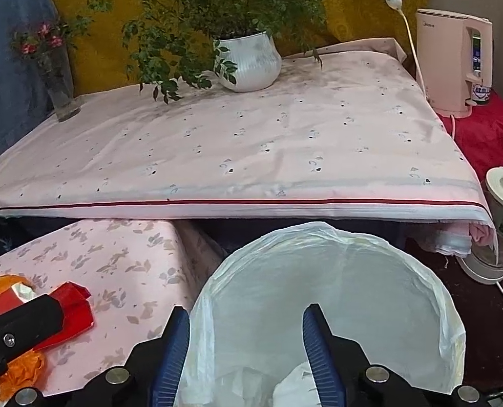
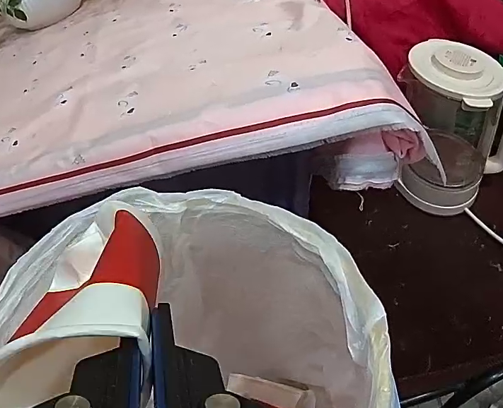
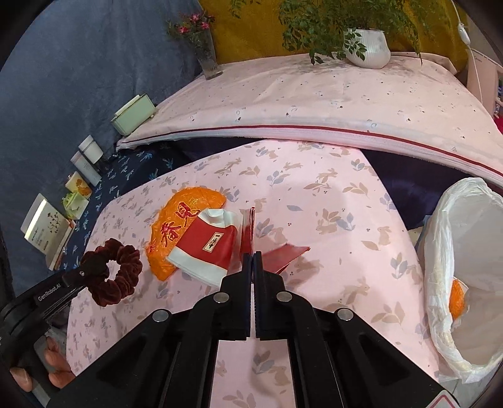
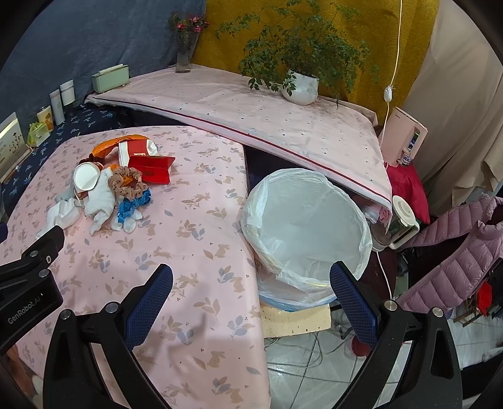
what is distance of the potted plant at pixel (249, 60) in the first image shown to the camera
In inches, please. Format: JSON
{"value_in": 26.0}
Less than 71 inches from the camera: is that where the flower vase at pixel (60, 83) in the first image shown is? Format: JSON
{"value": true}
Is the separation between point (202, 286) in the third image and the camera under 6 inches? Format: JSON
{"value": false}
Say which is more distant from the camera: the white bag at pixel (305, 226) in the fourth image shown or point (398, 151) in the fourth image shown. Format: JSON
{"value": "point (398, 151) in the fourth image shown"}
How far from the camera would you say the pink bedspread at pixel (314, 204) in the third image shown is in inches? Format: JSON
{"value_in": 9.2}
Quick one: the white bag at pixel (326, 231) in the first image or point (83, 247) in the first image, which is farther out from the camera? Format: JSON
{"value": "point (83, 247) in the first image"}
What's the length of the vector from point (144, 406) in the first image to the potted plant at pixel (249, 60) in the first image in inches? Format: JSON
{"value_in": 27.7}
